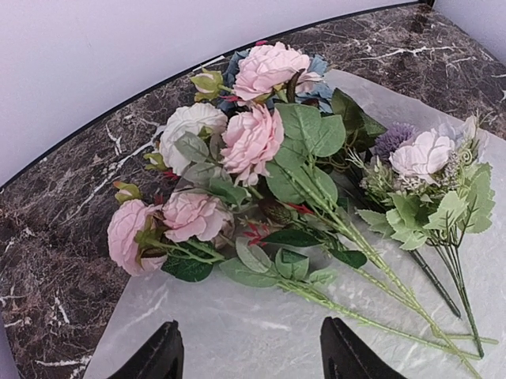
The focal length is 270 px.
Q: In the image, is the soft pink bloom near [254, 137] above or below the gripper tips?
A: The soft pink bloom near [254, 137] appears above the gripper tips in the image.
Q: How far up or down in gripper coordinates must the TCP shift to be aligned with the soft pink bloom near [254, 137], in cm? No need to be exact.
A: You'd move 4 cm up.
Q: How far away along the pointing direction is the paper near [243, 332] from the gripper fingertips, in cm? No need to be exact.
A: That'd be 10 cm.
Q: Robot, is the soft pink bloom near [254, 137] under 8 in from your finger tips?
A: Yes
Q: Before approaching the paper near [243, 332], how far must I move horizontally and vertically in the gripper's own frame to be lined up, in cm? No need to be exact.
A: It's 1 cm left and 14 cm down.
